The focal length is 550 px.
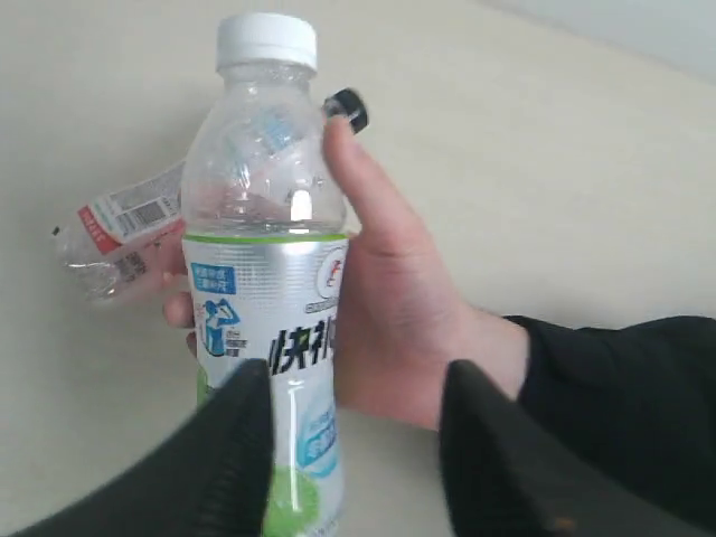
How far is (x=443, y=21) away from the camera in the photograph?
460mm

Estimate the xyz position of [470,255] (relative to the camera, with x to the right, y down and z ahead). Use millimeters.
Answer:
(84, 6, 404)

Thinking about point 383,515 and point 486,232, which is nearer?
point 383,515

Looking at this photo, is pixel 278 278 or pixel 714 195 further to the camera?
pixel 714 195

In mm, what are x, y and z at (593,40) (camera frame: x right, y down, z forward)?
(202, -176, 474)

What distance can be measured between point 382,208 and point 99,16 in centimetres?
34.2

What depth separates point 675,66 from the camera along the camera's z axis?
479 mm

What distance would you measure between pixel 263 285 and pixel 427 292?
65mm

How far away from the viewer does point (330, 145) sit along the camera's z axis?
0.619 ft

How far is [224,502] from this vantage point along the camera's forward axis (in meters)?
0.077

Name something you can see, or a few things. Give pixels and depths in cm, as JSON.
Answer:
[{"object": "white-capped bottle", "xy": [263, 280], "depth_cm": 17.4}]

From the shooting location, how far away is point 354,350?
0.232 metres

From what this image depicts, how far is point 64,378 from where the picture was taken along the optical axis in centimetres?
34.3

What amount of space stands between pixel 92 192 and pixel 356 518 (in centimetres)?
27.6

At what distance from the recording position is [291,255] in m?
0.175

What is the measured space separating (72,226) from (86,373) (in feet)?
0.315

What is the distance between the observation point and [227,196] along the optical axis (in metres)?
0.178

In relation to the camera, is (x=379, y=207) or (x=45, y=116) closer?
(x=379, y=207)
